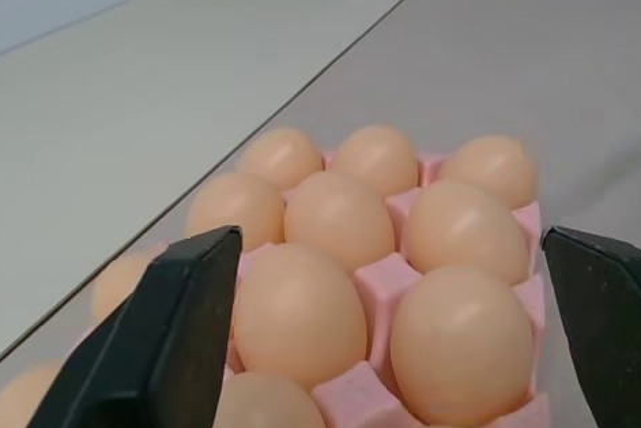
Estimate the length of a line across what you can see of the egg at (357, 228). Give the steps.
Physical span ≈ 3.8 cm
Edges: (293, 196), (393, 246)
Span in pixels = √((393 - 293)² + (246 - 196)²) = 112 px
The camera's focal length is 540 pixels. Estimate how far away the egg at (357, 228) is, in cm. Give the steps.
Depth = focal length × physical span / span in pixels = 540 × 3.8 / 112 = 18.3 cm
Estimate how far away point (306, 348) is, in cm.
14.0
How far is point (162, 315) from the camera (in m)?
0.068
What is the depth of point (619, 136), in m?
0.284
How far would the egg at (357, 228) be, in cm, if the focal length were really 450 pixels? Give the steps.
Depth = focal length × physical span / span in pixels = 450 × 3.8 / 112 = 15.3 cm
